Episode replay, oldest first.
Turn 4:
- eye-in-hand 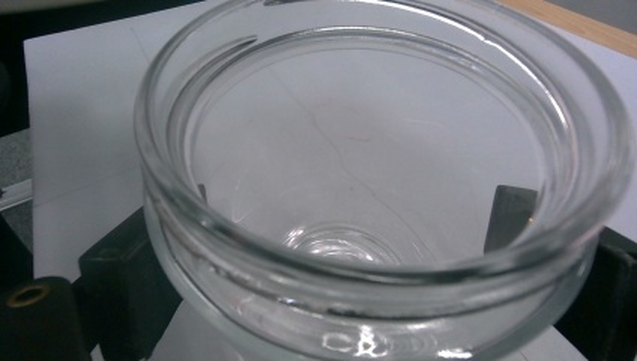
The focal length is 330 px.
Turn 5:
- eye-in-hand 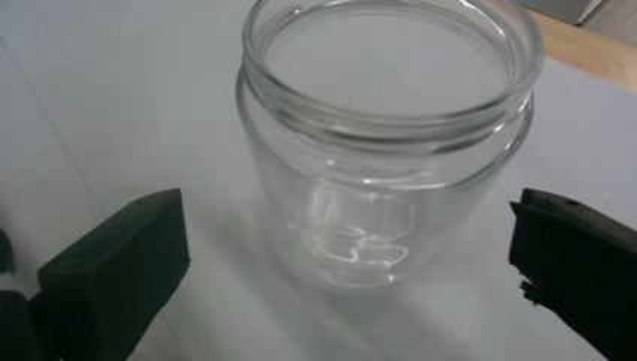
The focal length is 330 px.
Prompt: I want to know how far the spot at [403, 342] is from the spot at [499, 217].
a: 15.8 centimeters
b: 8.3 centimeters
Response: b

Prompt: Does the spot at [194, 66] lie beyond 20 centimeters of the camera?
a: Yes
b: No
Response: a

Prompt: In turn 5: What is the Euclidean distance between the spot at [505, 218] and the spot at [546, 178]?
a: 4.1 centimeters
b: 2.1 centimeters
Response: a

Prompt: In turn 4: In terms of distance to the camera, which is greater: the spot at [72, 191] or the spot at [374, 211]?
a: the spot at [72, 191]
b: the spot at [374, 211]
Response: a

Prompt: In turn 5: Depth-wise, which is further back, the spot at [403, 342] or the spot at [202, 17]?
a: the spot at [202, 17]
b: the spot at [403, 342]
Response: a

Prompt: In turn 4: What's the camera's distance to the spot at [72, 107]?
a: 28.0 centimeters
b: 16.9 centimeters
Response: a

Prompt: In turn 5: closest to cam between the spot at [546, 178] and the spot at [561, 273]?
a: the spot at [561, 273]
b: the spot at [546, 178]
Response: a

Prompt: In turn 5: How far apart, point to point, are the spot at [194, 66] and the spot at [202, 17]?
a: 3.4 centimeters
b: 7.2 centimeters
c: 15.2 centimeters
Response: b

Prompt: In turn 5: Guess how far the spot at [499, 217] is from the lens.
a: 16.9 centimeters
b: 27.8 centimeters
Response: a

